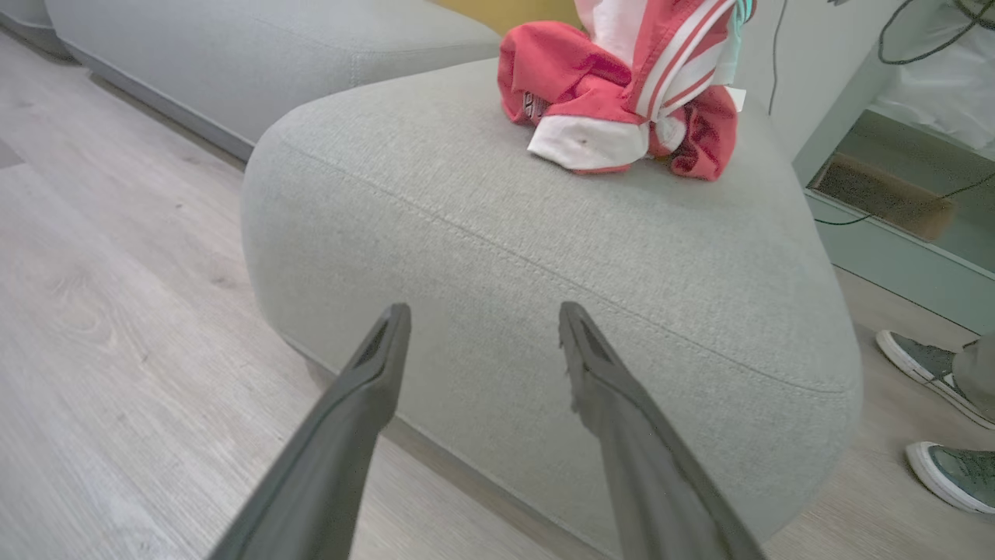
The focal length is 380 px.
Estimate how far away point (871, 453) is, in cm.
61.0
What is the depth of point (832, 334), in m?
0.248
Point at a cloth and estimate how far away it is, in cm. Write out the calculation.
Position in the image: (606, 88)
Edges: (500, 90), (724, 90)
Span in pixels = 724 - 500 = 224 px
Physical span ≈ 17.7 cm
Depth = focal length × physical span / span in pixels = 380 × 17.7 / 224 = 30.0 cm
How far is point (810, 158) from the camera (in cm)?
113.0
